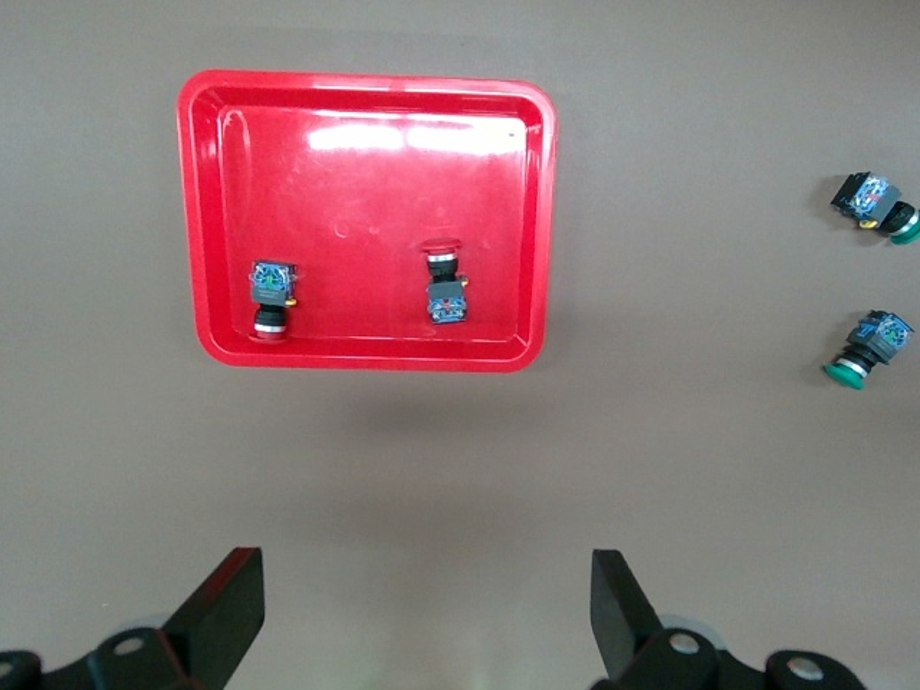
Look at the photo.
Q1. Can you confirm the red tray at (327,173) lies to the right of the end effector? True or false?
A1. False.

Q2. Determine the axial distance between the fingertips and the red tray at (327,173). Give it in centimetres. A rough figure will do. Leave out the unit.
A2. 38

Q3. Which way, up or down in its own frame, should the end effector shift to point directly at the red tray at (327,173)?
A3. up

